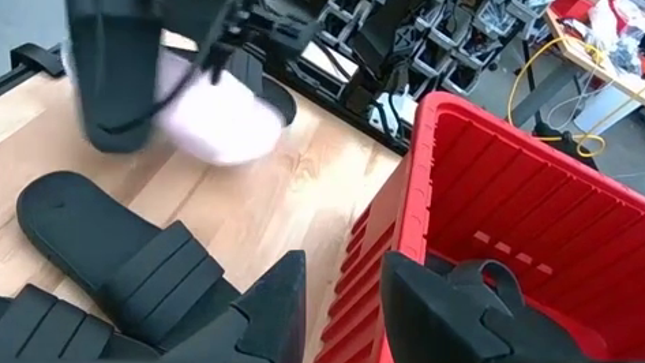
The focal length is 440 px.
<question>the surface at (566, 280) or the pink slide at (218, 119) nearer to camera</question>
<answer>The pink slide at (218, 119)</answer>
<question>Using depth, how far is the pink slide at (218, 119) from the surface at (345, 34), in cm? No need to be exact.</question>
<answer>204 centimetres</answer>
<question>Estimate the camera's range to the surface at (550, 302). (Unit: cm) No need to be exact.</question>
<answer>62 centimetres</answer>
